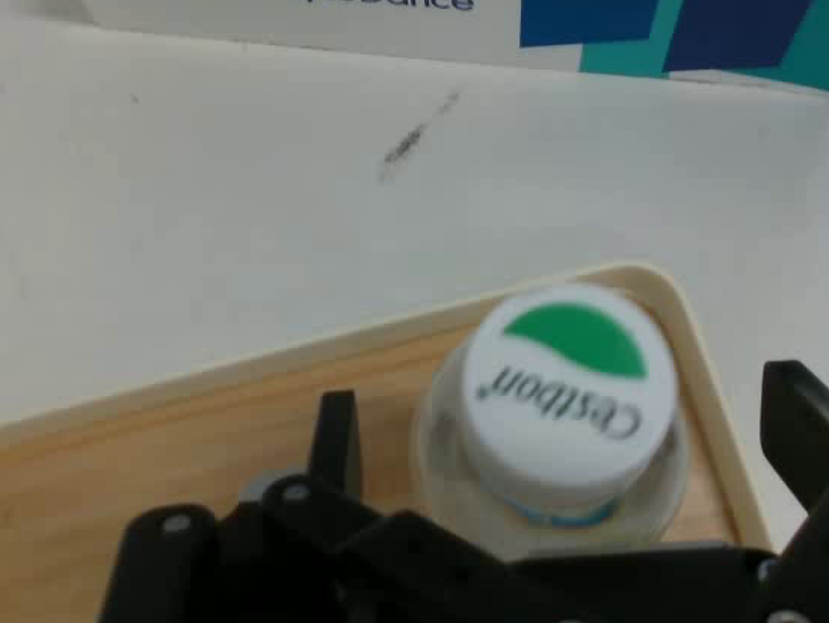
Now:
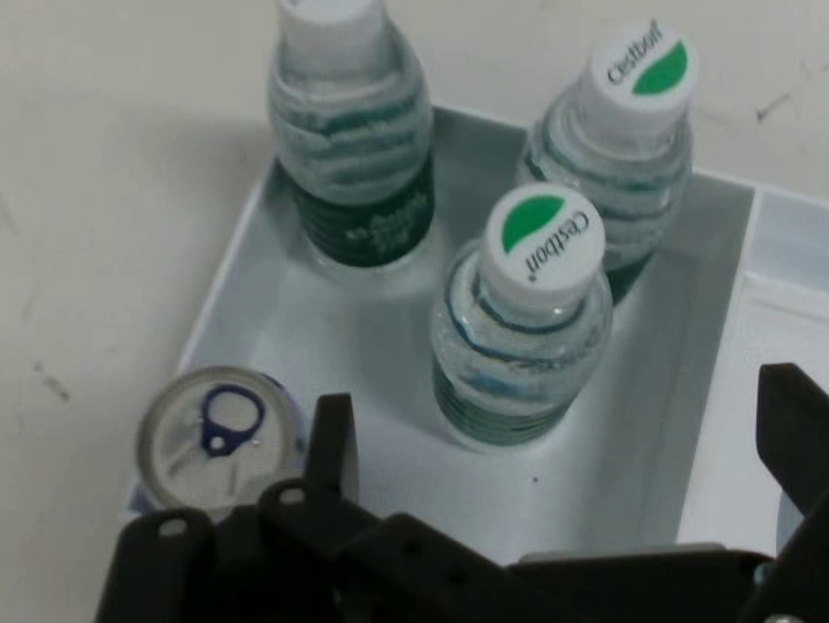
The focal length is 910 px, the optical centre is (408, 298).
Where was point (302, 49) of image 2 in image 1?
out of view
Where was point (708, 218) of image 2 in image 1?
out of view
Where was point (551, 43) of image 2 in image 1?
out of view
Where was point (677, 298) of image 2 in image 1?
out of view
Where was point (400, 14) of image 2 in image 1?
out of view
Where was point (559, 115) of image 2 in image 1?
out of view
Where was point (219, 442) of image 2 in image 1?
out of view
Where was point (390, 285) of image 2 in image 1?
out of view
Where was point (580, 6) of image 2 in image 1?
out of view
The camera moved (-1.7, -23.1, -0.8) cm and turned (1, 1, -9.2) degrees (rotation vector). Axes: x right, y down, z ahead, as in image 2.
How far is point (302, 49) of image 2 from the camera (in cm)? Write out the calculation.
Same point in image 1: out of view, so can't triangulate
Depth by eye ≈ 27.8 cm
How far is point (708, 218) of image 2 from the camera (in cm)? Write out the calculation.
Same point in image 1: out of view, so can't triangulate
Depth by eye ≈ 39.4 cm
